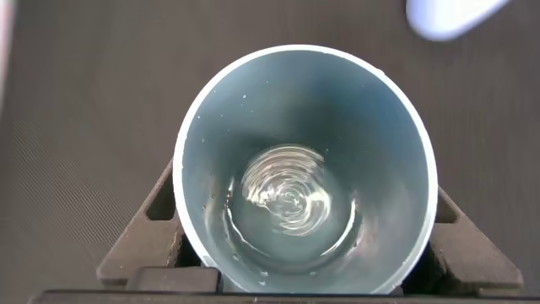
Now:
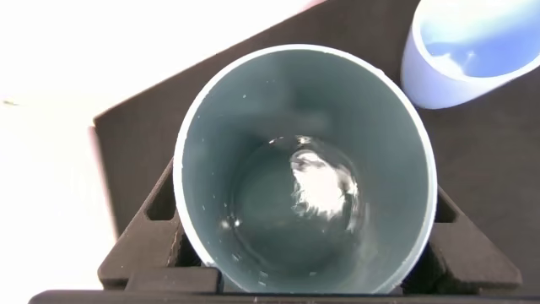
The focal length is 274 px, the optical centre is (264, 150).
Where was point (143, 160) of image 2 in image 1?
[69, 23]
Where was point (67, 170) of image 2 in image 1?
out of view
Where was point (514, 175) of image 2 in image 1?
[497, 116]
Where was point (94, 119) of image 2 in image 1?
out of view
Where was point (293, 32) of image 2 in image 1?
out of view
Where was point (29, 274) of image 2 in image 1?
out of view
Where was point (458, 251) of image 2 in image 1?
on the gripper
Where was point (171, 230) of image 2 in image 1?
on the gripper
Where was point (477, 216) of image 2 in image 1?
[454, 152]
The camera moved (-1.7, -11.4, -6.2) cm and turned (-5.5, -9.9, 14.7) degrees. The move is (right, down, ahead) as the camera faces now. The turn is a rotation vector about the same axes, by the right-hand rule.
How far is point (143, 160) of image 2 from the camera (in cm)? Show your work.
In image 1: (69, 23)
Lens distortion: small
Without the rotation = (69, 23) rotated by (5.5, 9.9, -14.7) degrees = (101, 51)
Shift in y = 51 − 160 = -109 px
Pixels from centre = 51 − 150 = -99 px
Depth = (focal length × move down − pixels from centre × move ahead) / shift = (274 × (-11.4) − (-99) × (-6.2)) / (-109) = (-3123.6 − 613.8) / (-109) = -3737.4 / (-109) = 34.3 cm
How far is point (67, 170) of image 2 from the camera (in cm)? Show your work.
In image 1: out of view, so can't triangulate
Depth ≈ 32.0 cm
